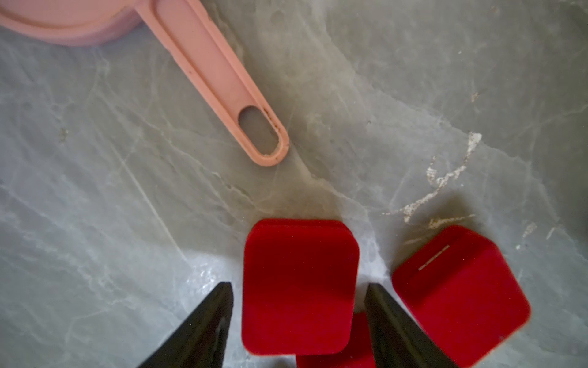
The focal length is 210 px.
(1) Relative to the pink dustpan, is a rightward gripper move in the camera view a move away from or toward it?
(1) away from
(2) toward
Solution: 1
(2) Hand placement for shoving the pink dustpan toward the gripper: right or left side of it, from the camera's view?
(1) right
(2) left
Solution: 2
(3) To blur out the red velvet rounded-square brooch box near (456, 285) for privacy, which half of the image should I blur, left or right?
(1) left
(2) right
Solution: 2
